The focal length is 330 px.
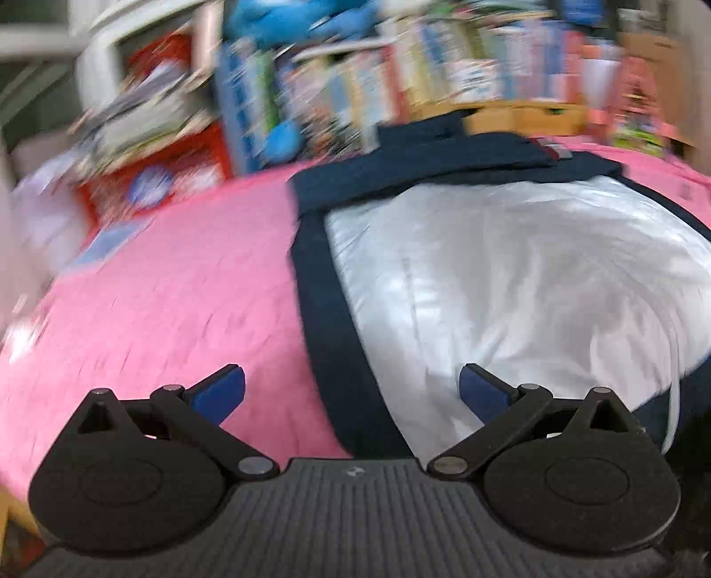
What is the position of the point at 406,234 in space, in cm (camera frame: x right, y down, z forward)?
(3.9, -4.0, 24.7)

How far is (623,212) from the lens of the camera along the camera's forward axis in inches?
10.23

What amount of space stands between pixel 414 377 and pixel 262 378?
89 mm

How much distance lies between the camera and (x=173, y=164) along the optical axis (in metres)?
0.54

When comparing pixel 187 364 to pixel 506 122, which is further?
pixel 506 122

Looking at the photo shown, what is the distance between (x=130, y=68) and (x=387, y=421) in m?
0.77

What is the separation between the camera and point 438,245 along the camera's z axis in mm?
229

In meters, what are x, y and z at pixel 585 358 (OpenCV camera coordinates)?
(0.112, 0.034, 0.130)

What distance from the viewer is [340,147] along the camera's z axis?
62.2 cm

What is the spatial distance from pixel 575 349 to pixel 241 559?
16.1 centimetres

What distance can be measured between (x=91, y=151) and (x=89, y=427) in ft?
2.21

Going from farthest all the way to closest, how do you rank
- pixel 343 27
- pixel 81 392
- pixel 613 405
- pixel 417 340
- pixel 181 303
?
pixel 343 27 > pixel 181 303 > pixel 81 392 > pixel 417 340 > pixel 613 405

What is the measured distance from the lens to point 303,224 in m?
0.32

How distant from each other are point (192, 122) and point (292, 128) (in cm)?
19.0

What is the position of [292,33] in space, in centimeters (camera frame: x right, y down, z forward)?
(-11.7, -48.0, 48.4)

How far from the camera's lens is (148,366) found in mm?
201

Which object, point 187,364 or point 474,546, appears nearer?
point 474,546

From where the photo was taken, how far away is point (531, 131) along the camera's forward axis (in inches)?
23.66

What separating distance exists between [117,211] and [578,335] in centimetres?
76.0

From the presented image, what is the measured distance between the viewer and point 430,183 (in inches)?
13.94

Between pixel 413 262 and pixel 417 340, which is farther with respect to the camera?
pixel 413 262

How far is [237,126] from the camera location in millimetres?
536

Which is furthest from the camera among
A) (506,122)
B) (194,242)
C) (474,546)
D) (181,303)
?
(506,122)
